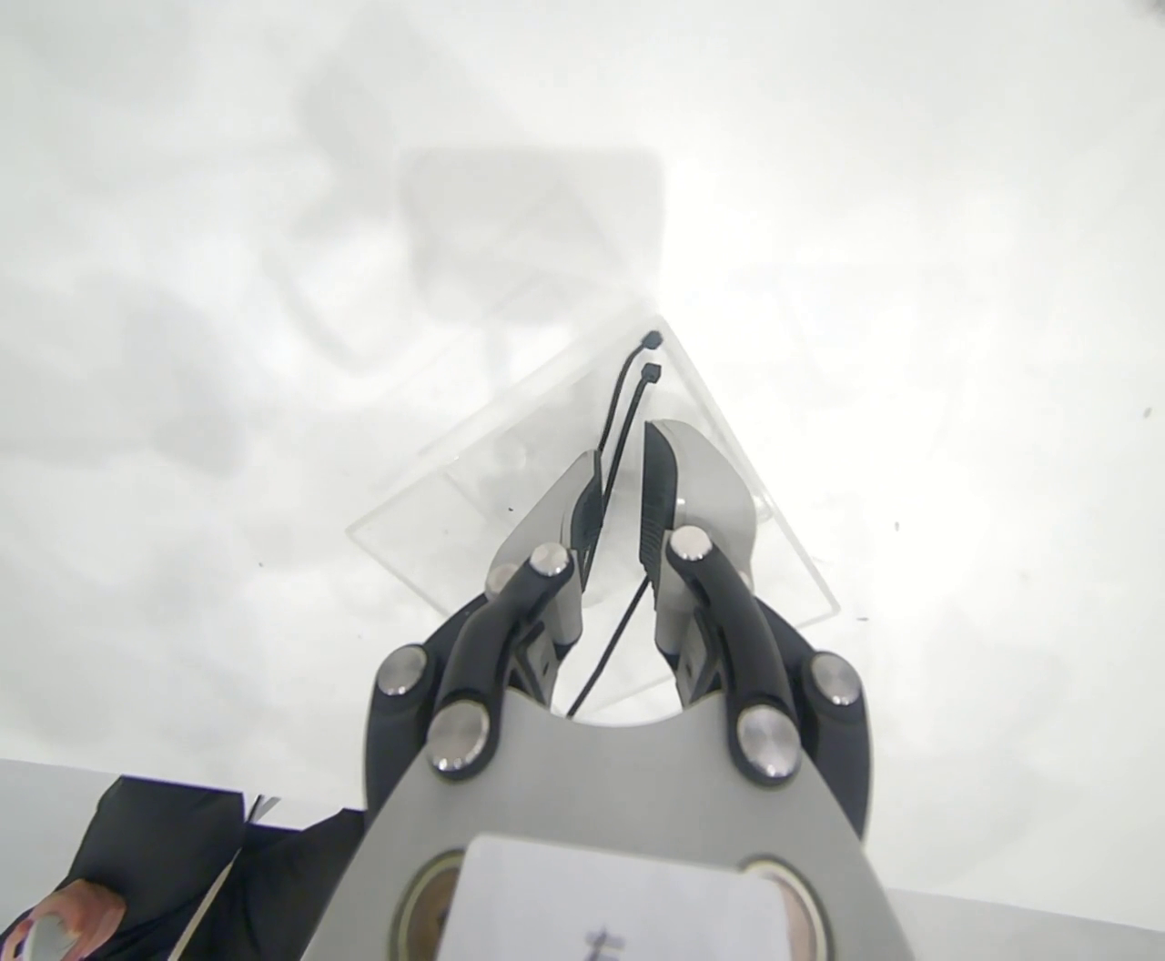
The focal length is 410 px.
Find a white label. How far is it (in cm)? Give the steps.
Location: (528, 899)
Opposite edges: (454, 898), (781, 898)
Apparent size = 781 - 454 = 327 px
Actual size ~ 3.8 cm
Depth = focal length * actual size / apparent size = 410 * 3.8 / 327 = 4.8 cm
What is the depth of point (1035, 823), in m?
0.232
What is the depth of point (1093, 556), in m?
0.152
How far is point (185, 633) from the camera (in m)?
0.175
